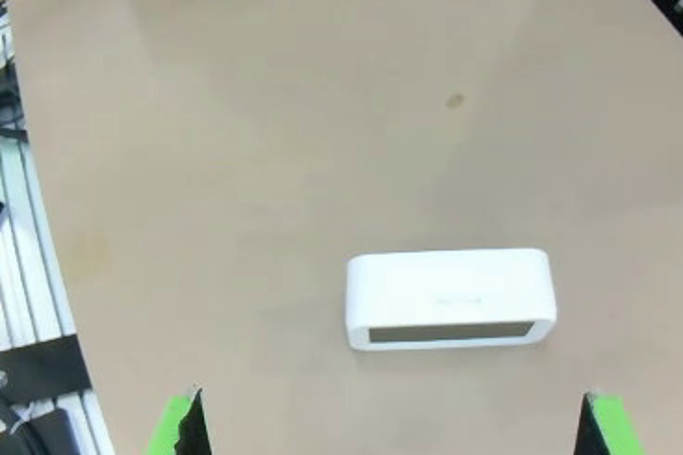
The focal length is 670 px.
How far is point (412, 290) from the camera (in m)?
0.417
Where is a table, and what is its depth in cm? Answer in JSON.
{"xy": [247, 93], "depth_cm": 57.4}
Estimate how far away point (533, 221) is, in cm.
51.2
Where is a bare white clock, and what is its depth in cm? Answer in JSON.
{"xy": [450, 299], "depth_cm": 41.3}
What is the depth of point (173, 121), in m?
0.567
